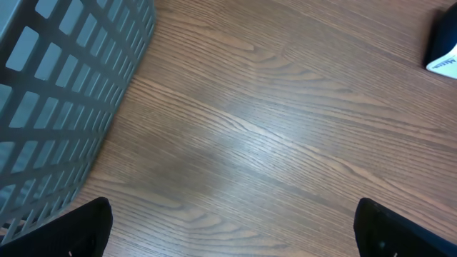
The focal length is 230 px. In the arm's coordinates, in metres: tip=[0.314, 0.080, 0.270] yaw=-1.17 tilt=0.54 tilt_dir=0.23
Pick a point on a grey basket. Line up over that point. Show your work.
Grey basket: at (75, 41)
Where the gripper would land: (211, 163)
Error right in the image ≈ -0.111 m
Error up in the image ≈ 0.107 m
Image right, in the arm's axes = (cos(yaw), sin(yaw)) = (cos(-1.17), sin(-1.17)) = (0.390, -0.921)
Image up, in the arm's axes = (-sin(yaw), cos(yaw)) = (0.921, 0.390)
Move = error right × image right + error up × image up = -0.111 × (0.390, -0.921) + 0.107 × (0.921, 0.390) = (0.055, 0.144) m
Target = tip + move = (0.314, 0.080) + (0.055, 0.144) = (0.369, 0.224) m
Distance to move = √(0.055² + 0.144²) = 0.154 m
Lined up before the move (within 0.02 m)? 0.154 ≥ 0.02, so no
